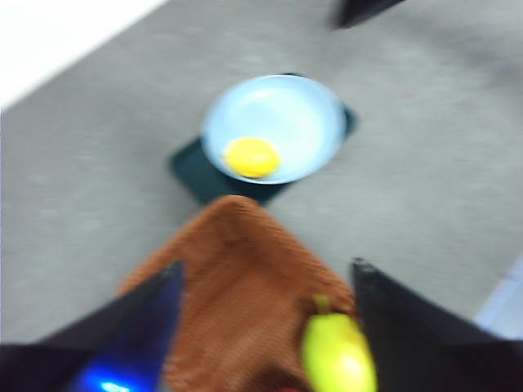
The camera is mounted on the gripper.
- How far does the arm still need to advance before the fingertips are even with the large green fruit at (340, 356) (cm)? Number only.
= 15.6
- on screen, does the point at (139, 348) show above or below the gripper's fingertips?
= below
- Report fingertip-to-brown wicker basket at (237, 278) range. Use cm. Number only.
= 34.6
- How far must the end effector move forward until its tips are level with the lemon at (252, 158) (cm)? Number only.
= 36.9
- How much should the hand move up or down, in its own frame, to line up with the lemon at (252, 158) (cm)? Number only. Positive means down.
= +5.4
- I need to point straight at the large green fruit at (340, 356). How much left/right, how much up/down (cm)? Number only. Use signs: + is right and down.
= [+6.7, +18.7]
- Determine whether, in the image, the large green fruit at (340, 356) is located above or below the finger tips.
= below
